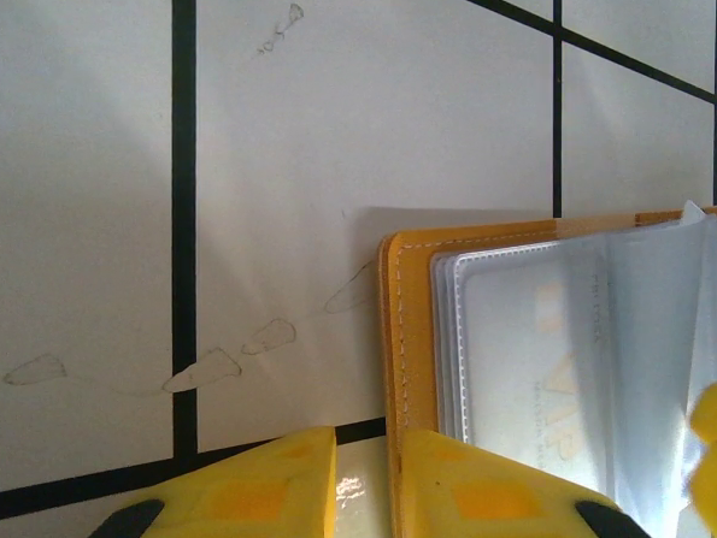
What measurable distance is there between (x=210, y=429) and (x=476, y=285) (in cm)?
6.0

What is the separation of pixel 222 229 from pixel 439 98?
0.195ft

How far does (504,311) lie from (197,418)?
6.7 cm

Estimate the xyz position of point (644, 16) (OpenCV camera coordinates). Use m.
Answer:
(0.094, -0.083, 0.157)

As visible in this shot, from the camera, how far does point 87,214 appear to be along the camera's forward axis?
0.073 m

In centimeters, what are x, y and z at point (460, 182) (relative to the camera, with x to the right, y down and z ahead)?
(2.4, -2.0, 11.3)

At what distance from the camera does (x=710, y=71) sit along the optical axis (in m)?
0.182

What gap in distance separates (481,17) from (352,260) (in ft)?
0.232

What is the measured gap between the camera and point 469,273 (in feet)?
0.328

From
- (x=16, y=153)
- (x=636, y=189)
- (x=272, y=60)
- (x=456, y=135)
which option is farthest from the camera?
(x=636, y=189)

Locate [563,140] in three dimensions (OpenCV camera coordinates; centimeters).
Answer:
(5.8, -3.6, 13.4)

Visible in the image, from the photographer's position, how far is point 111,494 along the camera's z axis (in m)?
0.074

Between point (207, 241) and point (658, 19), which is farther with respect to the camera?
point (658, 19)

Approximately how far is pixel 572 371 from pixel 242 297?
8.6 centimetres

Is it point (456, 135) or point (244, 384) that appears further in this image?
point (456, 135)

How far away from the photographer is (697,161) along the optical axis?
0.177 m

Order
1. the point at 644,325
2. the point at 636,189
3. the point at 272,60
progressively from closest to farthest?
the point at 272,60, the point at 644,325, the point at 636,189

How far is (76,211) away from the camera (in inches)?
2.82

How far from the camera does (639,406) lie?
0.438 feet

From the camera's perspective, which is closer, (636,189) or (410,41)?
(410,41)

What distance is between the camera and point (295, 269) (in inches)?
3.57

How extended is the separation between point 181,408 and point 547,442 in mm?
86

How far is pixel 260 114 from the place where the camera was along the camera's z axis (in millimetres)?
87
